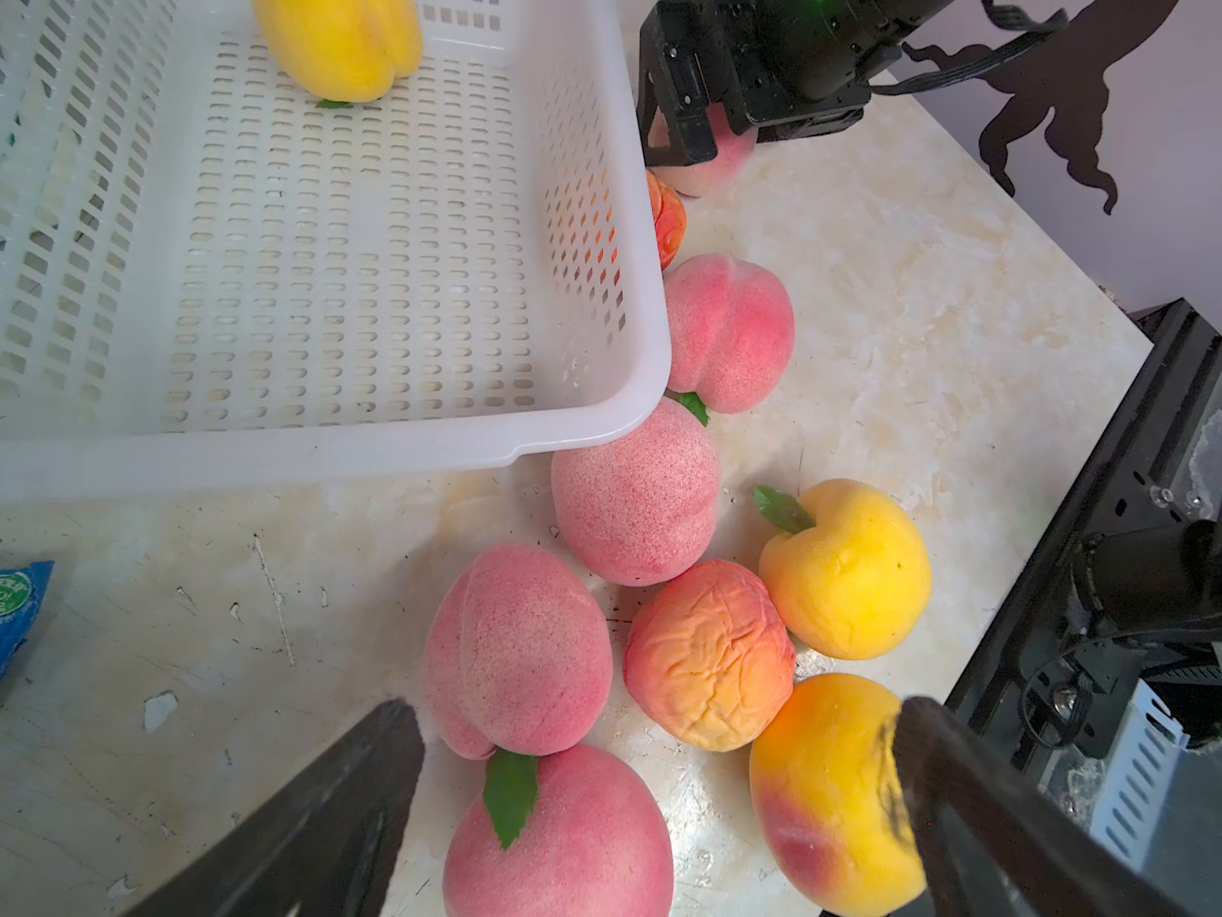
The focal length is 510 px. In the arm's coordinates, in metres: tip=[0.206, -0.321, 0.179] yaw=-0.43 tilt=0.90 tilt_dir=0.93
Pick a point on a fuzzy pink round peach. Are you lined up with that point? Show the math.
Fuzzy pink round peach: pixel (638, 485)
Going straight down, the gripper lands at: (582, 703)
Error right in the picture ≈ 0.017 m
Error up in the picture ≈ 0.074 m
Picture right, in the arm's axes = (cos(yaw), sin(yaw)) = (cos(-0.43), sin(-0.43)) = (0.909, -0.417)
Picture up, in the arm's axes = (-sin(yaw), cos(yaw)) = (0.417, 0.909)
Move = error right × picture right + error up × picture up = 0.017 × (0.909, -0.417) + 0.074 × (0.417, 0.909) = (0.046, 0.060) m
Target = tip + move = (0.206, -0.321) + (0.046, 0.060) = (0.252, -0.261) m
Length of the move = √(0.046² + 0.060²) = 0.076 m
Lined up (within 0.02 m)? 0.076 ≥ 0.02, so no
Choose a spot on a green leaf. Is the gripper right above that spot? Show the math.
Green leaf: pixel (510, 791)
Going straight down, the gripper lands at: (582, 703)
Error right in the picture ≈ -0.023 m
Error up in the picture ≈ -0.025 m
Picture right, in the arm's axes = (cos(yaw), sin(yaw)) = (cos(-0.43), sin(-0.43)) = (0.909, -0.417)
Picture up, in the arm's axes = (-sin(yaw), cos(yaw)) = (0.417, 0.909)
Move = error right × picture right + error up × picture up = -0.023 × (0.909, -0.417) + (-0.025) × (0.417, 0.909) = (-0.031, -0.013) m
Target = tip + move = (0.206, -0.321) + (-0.031, -0.013) = (0.175, -0.334) m
Length of the move = √((-0.031)² + (-0.013)²) = 0.034 m
Lined up (within 0.02 m)? 0.034 ≥ 0.02, so no
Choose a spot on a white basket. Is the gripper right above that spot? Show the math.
White basket: pixel (230, 284)
Going straight down, the gripper lands at: (582, 703)
Error right in the picture ≈ -0.182 m
Error up in the picture ≈ 0.181 m
Picture right, in the arm's axes = (cos(yaw), sin(yaw)) = (cos(-0.43), sin(-0.43)) = (0.909, -0.417)
Picture up, in the arm's axes = (-sin(yaw), cos(yaw)) = (0.417, 0.909)
Move = error right × picture right + error up × picture up = -0.182 × (0.909, -0.417) + 0.181 × (0.417, 0.909) = (-0.090, 0.240) m
Target = tip + move = (0.206, -0.321) + (-0.090, 0.240) = (0.116, -0.081) m
Length of the move = √((-0.090)² + 0.240²) = 0.256 m
Lined up (within 0.02 m)? 0.256 ≥ 0.02, so no
